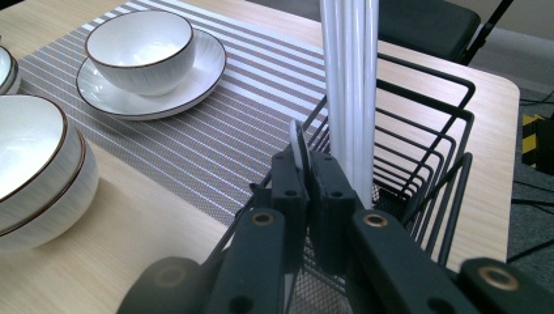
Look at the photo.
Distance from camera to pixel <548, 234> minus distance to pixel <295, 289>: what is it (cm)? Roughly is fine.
Approx. 74 cm.
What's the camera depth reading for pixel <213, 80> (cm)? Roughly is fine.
Approx. 35 cm.
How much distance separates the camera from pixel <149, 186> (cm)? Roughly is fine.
Approx. 29 cm.
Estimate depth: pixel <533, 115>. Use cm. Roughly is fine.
Approx. 127 cm.
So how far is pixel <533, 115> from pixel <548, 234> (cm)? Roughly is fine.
Approx. 59 cm.
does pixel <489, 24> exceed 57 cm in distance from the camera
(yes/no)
Yes.
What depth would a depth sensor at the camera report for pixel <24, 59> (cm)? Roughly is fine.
Approx. 41 cm.
